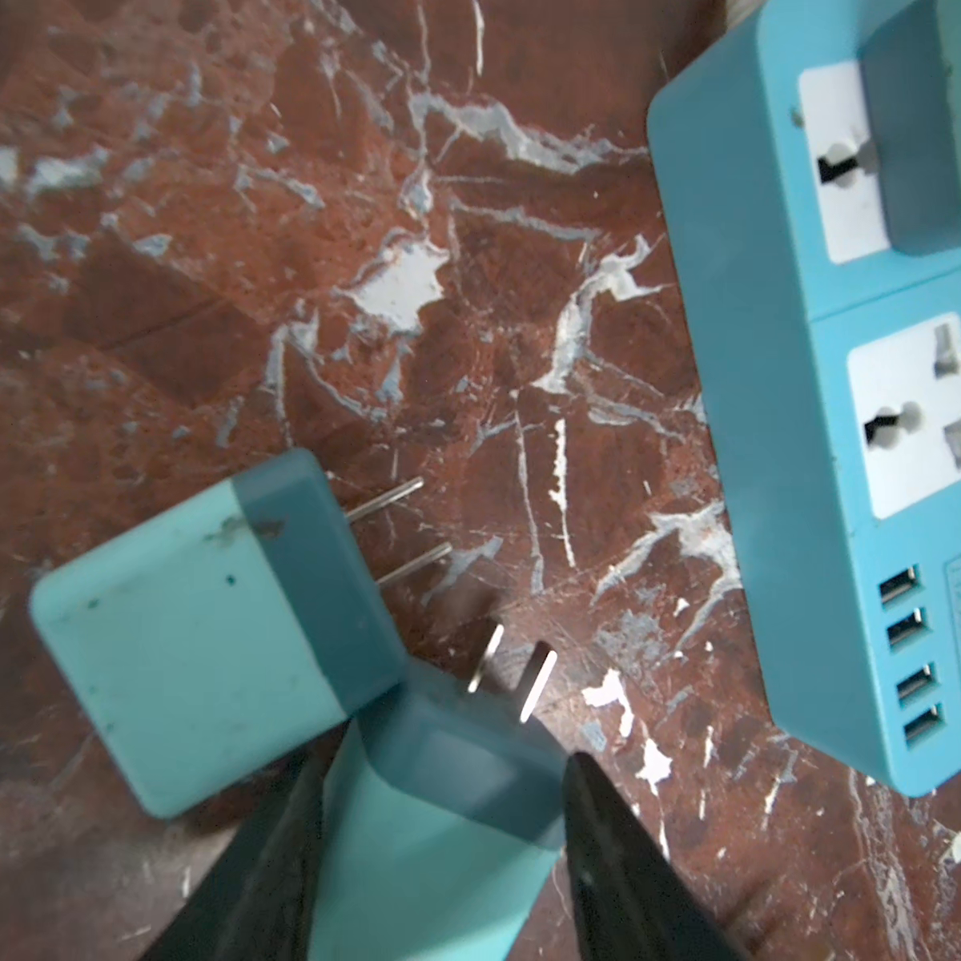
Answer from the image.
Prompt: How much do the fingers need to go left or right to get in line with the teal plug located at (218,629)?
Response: 3.4 centimeters left.

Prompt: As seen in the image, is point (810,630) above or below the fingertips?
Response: Above.

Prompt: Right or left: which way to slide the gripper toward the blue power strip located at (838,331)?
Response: Right.

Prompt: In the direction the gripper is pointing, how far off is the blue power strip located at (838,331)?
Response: Approx. 4.5 centimeters.

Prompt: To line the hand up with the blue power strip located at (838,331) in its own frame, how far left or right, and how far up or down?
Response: 7.8 centimeters right and 6.4 centimeters up.

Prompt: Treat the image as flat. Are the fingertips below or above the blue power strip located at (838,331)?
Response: Below.

